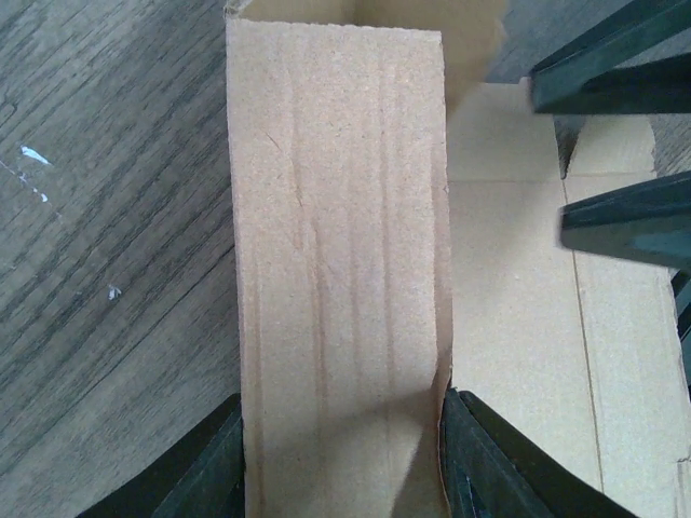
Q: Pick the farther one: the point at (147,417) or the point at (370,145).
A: point at (147,417)
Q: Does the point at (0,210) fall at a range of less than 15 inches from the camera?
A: yep
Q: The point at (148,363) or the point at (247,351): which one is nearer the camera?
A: point at (247,351)
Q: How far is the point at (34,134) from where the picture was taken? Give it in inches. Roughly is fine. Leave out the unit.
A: 7
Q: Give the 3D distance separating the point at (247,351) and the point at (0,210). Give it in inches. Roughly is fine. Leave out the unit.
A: 6
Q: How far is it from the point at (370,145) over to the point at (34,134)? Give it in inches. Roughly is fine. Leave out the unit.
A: 6
